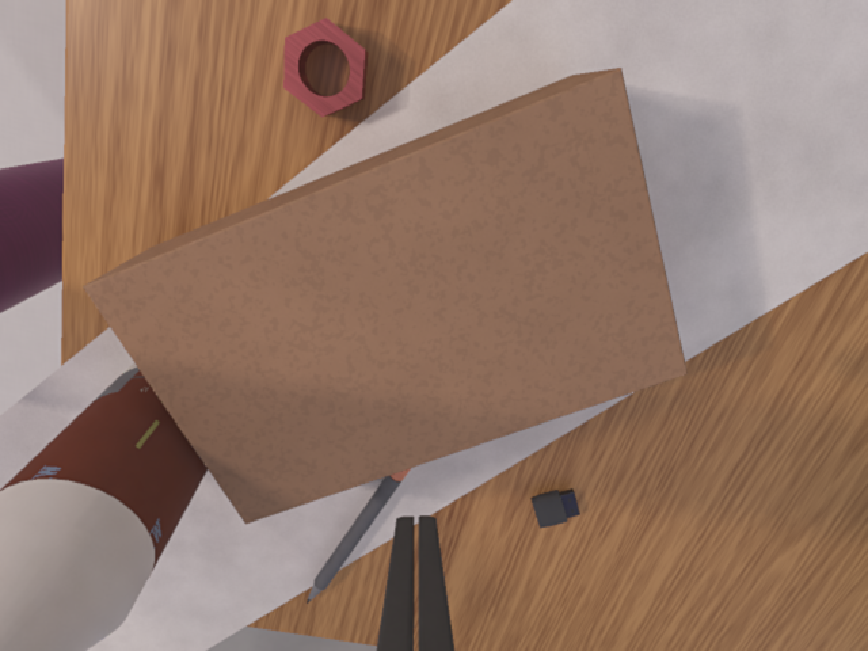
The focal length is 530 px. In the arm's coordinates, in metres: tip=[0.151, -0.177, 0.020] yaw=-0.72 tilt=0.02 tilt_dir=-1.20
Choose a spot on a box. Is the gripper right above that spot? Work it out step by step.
Box: pixel (408, 301)
Spot straight below the gripper: (413, 323)
Offset right in the image ≈ -0.002 m
Offset up in the image ≈ 0.009 m
Image right, in the arm's axes = (cos(yaw), sin(yaw)) = (cos(-0.72), sin(-0.72)) = (0.752, -0.659)
Image up, in the arm's axes = (-sin(yaw), cos(yaw)) = (0.659, 0.752)
Move = offset right × image right + offset up × image up = -0.002 × (0.752, -0.659) + 0.009 × (0.659, 0.752) = (0.004, 0.008) m
Goal = tip + move = (0.151, -0.177) + (0.004, 0.008) = (0.155, -0.169) m
Length of the move = √(0.004² + 0.008²) = 0.009 m
Lined up (within 0.02 m)? 0.009 < 0.02, so yes
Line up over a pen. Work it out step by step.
Pen: pixel (357, 532)
Spot straight below the gripper: (413, 323)
Offset right in the image ≈ -0.034 m
Offset up in the image ≈ -0.158 m
Image right, in the arm's axes = (cos(yaw), sin(yaw)) = (cos(-0.72), sin(-0.72)) = (0.752, -0.659)
Image up, in the arm's axes = (-sin(yaw), cos(yaw)) = (0.659, 0.752)
Move = offset right × image right + offset up × image up = -0.034 × (0.752, -0.659) + (-0.158) × (0.659, 0.752) = (-0.130, -0.096) m
Goal = tip + move = (0.151, -0.177) + (-0.130, -0.096) = (0.021, -0.273) m
Length of the move = √((-0.130)² + (-0.096)²) = 0.162 m
Lined up to begin with (within 0.02 m)? 0.162 ≥ 0.02, so no
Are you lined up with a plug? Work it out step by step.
Plug: pixel (555, 507)
Spot straight below the gripper: (413, 323)
Offset right in the image ≈ 0.085 m
Offset up in the image ≈ -0.144 m
Image right, in the arm's axes = (cos(yaw), sin(yaw)) = (cos(-0.72), sin(-0.72)) = (0.752, -0.659)
Image up, in the arm's axes = (-sin(yaw), cos(yaw)) = (0.659, 0.752)
Move = offset right × image right + offset up × image up = 0.085 × (0.752, -0.659) + (-0.144) × (0.659, 0.752) = (-0.031, -0.164) m
Goal = tip + move = (0.151, -0.177) + (-0.031, -0.164) = (0.120, -0.341) m
Length of the move = √((-0.031)² + (-0.164)²) = 0.167 m
Lined up (within 0.02 m)? 0.167 ≥ 0.02, so no
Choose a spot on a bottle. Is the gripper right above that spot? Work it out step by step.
Bottle: pixel (92, 520)
Spot straight below the gripper: (413, 323)
Offset right in the image ≈ -0.108 m
Offset up in the image ≈ -0.048 m
Image right, in the arm's axes = (cos(yaw), sin(yaw)) = (cos(-0.72), sin(-0.72)) = (0.752, -0.659)
Image up, in the arm's axes = (-sin(yaw), cos(yaw)) = (0.659, 0.752)
Move = offset right × image right + offset up × image up = -0.108 × (0.752, -0.659) + (-0.048) × (0.659, 0.752) = (-0.113, 0.035) m
Goal = tip + move = (0.151, -0.177) + (-0.113, 0.035) = (0.038, -0.142) m
Length of the move = √((-0.113)² + 0.035²) = 0.118 m
Lined up (within 0.02 m)? 0.118 ≥ 0.02, so no
